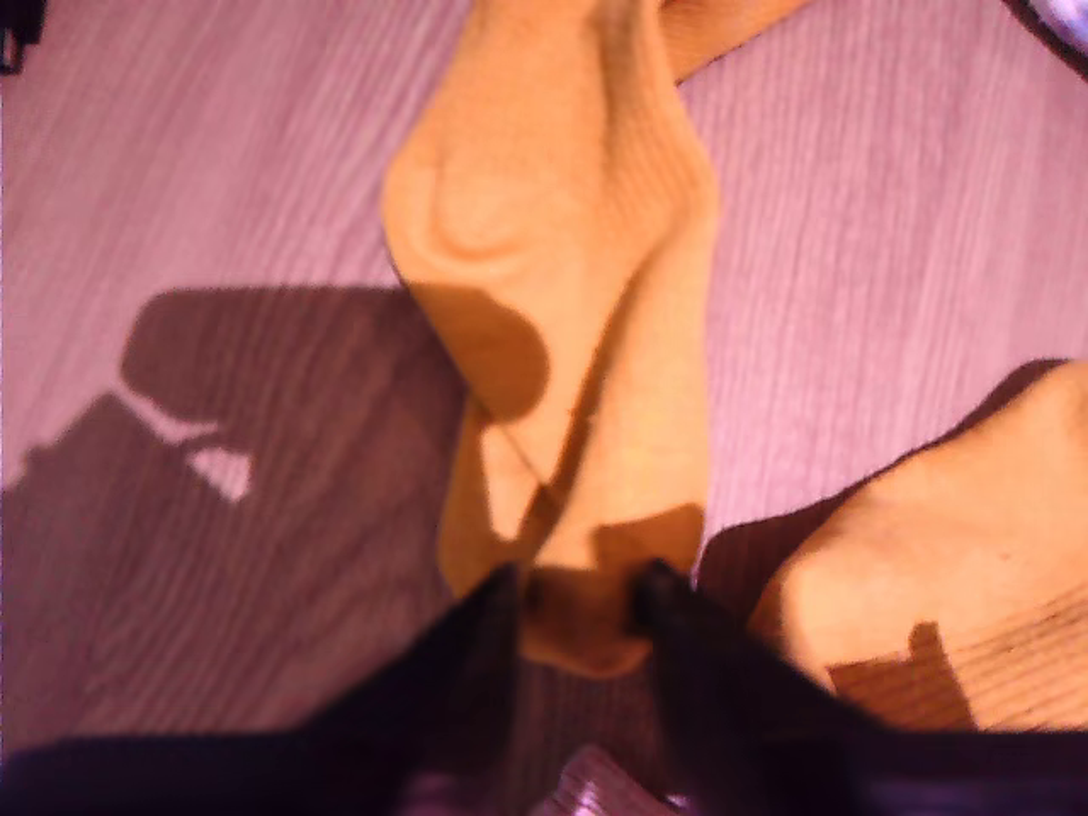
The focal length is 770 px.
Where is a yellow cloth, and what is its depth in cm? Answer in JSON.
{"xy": [553, 191], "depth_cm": 17.1}
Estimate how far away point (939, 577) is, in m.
0.15
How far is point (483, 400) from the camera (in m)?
0.16
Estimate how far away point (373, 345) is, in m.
0.18
